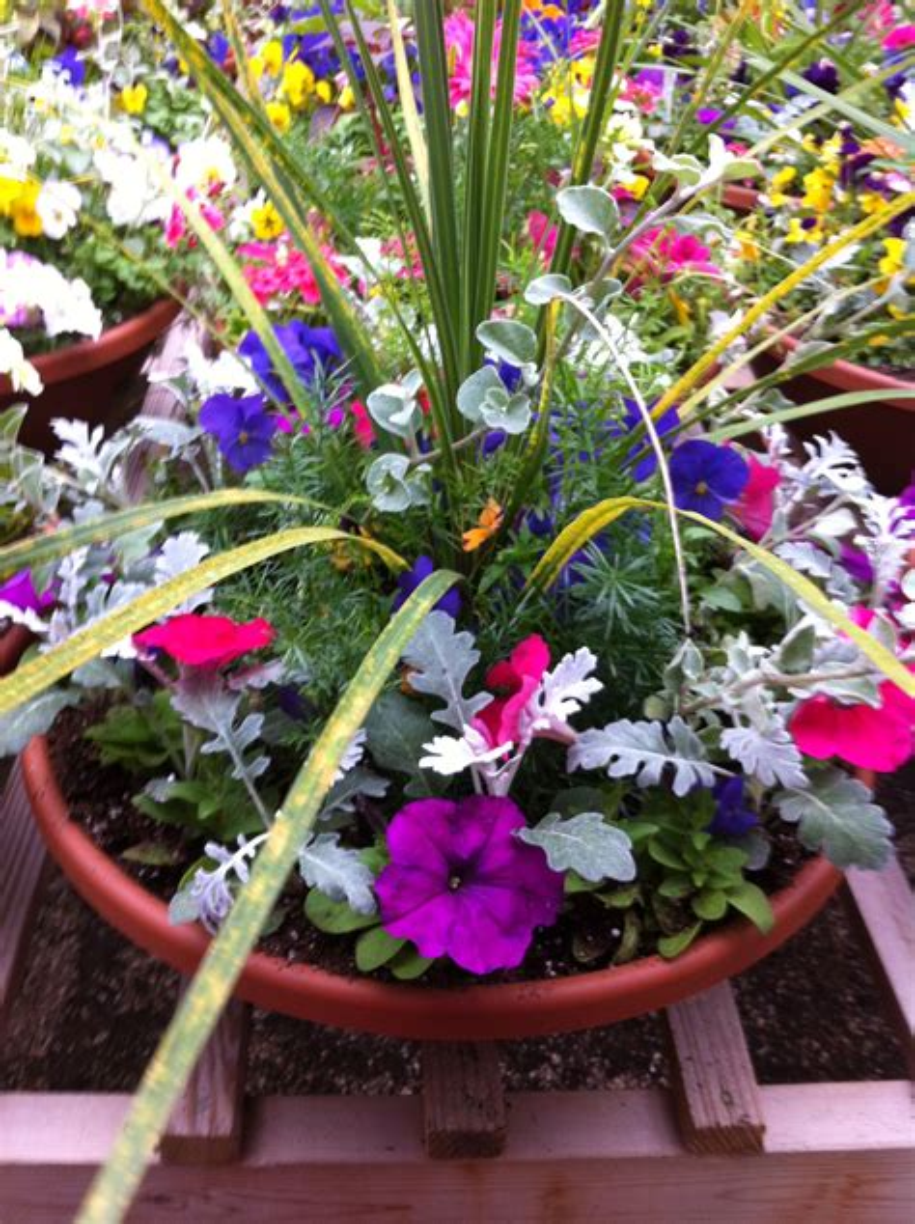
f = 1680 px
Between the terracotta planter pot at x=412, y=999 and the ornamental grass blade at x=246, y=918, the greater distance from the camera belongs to the terracotta planter pot.
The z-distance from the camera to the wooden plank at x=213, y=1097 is 799 millimetres.
